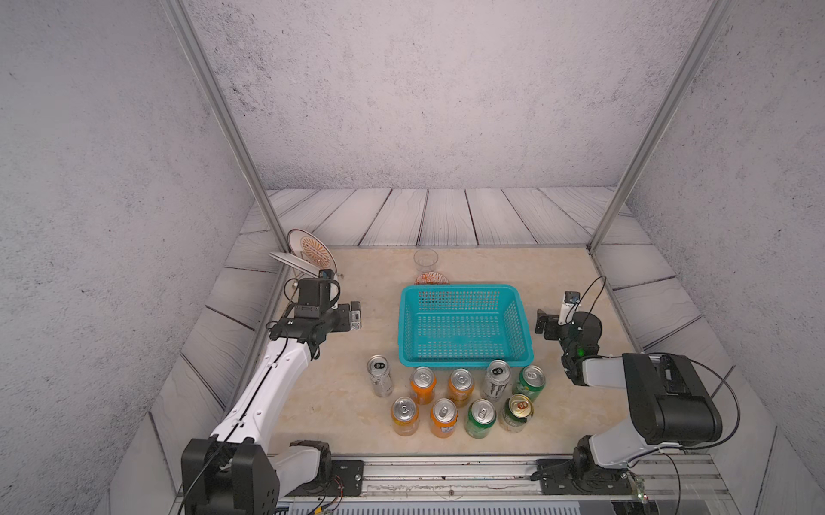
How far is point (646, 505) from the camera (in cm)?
70.6
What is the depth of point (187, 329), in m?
0.75
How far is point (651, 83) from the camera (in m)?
0.84
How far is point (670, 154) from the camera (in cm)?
88.5
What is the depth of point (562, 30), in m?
0.76
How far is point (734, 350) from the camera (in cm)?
70.9
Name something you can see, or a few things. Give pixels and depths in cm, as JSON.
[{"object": "teal plastic basket", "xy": [447, 326], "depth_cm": 102.0}, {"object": "silver drink can", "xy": [379, 369], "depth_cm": 78.0}, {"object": "white monster energy can", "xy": [496, 381], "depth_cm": 75.9}, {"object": "brown gold drink can", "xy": [517, 409], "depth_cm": 74.5}, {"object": "aluminium mounting rail", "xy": [498, 477], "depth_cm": 75.8}, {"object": "clear plastic cup", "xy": [425, 260], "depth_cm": 115.9}]
